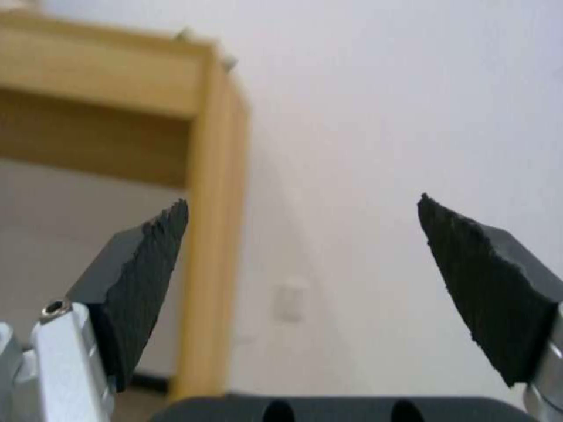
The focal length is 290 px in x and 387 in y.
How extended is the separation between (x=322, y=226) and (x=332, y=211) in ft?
0.168

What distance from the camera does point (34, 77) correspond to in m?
0.504

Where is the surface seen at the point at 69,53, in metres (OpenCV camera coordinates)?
(-0.371, -0.207, 0.486)

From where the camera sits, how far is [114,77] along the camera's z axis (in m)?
0.463

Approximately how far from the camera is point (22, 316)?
1.027 meters

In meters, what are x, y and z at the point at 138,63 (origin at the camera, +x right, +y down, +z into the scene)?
(-0.236, -0.182, 0.457)

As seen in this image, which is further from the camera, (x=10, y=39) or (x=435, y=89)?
(x=435, y=89)

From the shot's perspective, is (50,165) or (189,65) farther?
(50,165)

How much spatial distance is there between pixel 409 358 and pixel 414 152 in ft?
1.696

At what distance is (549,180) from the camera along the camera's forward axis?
0.886 metres

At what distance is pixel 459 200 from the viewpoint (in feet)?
3.004

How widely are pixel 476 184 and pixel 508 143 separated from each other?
0.430ft

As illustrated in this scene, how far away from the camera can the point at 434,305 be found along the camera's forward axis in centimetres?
94.4

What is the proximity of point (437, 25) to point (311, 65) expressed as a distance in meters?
0.396

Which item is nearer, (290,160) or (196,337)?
(196,337)

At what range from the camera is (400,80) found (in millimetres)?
900

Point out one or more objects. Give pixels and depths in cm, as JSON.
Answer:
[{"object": "wooden desk leg", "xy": [210, 234], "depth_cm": 54.5}]

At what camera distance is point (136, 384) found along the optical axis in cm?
100.1
